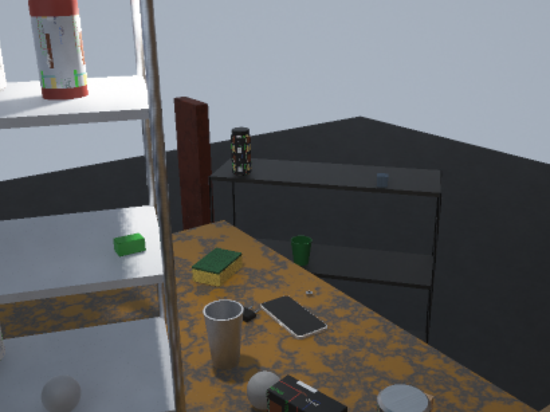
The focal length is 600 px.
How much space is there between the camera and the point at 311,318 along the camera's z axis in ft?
3.731

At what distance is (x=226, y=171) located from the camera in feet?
6.582

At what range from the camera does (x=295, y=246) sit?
2.005 meters

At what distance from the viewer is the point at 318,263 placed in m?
2.049

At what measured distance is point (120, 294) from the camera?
124.9cm

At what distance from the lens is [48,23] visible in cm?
75.5

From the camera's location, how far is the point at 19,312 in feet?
3.896

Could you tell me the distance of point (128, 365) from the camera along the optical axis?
99.8 centimetres

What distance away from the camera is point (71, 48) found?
77.7 cm
